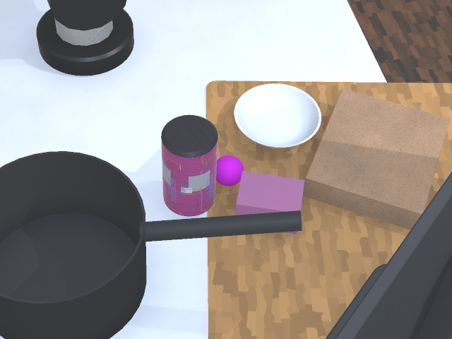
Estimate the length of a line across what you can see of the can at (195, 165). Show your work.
Actual size ~ 6.3 cm
Edge pixels: (162, 165), (216, 165)
Size in pixels = 216 - 162 = 54 px
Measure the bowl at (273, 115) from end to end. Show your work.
Actual size ~ 11.7 cm
Edge pixels: (234, 115), (320, 115)
Size in pixels = 320 - 234 = 86 px
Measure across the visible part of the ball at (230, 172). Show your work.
Actual size ~ 3.8 cm
Edge pixels: (230, 155), (230, 186)
Size in pixels = 186 - 155 = 31 px
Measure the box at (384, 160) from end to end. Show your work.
Actual size ~ 14.9 cm
Edge pixels: (320, 142), (434, 175)
Size in pixels = sqrt((434 - 320)**2 + (175 - 142)**2) = 119 px
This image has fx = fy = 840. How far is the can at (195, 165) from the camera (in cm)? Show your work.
Depth = focal length * actual size / size in pixels = 840 * 6.3 / 54 = 98.0 cm
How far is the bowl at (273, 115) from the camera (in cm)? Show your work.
Depth = focal length * actual size / size in pixels = 840 * 11.7 / 86 = 114.3 cm
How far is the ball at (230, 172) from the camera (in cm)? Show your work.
Depth = focal length * actual size / size in pixels = 840 * 3.8 / 31 = 103.0 cm
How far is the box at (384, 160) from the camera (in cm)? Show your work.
Depth = focal length * actual size / size in pixels = 840 * 14.9 / 119 = 105.2 cm
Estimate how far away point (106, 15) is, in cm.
113.8
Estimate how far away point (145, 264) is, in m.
0.94
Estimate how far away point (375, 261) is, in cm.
101.2
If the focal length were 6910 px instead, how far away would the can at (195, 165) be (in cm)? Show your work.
Depth = focal length * actual size / size in pixels = 6910 * 6.3 / 54 = 806.2 cm
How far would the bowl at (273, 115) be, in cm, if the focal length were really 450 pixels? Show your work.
Depth = focal length * actual size / size in pixels = 450 * 11.7 / 86 = 61.2 cm
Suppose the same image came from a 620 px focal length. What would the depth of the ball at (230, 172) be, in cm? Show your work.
Depth = focal length * actual size / size in pixels = 620 * 3.8 / 31 = 76.0 cm
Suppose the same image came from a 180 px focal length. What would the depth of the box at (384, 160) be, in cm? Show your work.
Depth = focal length * actual size / size in pixels = 180 * 14.9 / 119 = 22.5 cm
